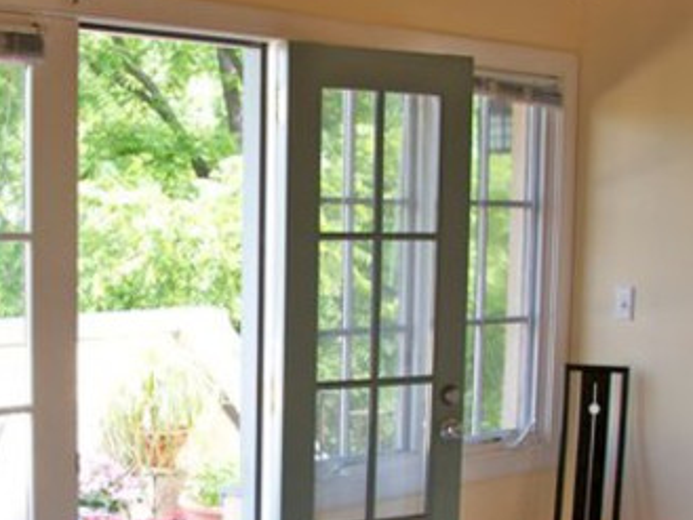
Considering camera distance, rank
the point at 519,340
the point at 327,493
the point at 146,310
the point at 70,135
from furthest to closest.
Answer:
1. the point at 146,310
2. the point at 519,340
3. the point at 327,493
4. the point at 70,135

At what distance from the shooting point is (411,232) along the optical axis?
396 centimetres

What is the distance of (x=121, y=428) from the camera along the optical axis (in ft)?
18.5

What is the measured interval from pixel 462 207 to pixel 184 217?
3443 millimetres

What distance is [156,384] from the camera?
5.67 m

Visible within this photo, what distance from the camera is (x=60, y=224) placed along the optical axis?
3186 millimetres

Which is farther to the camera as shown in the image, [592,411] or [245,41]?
[592,411]

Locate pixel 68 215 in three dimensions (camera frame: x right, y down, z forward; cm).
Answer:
(-71, -12, 320)

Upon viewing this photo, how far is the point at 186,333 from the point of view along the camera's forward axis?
6096mm

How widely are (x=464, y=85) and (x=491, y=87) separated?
0.29 metres

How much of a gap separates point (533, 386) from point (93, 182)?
3469 mm

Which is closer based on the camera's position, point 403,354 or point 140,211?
point 403,354

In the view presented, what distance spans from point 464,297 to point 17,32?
1684 millimetres

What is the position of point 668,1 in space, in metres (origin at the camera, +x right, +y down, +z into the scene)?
(1.05, -0.84, 4.41)

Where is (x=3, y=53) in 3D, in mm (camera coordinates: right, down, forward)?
(-824, -497, 3020)

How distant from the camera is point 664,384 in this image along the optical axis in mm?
4406

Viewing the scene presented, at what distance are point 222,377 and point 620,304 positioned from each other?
2169mm

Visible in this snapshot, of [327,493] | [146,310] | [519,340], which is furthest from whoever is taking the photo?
[146,310]

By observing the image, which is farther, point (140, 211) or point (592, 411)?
point (140, 211)

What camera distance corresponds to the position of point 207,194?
7.36 meters

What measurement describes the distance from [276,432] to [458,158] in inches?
40.5

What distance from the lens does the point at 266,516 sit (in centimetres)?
375

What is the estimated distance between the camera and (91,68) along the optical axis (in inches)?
282
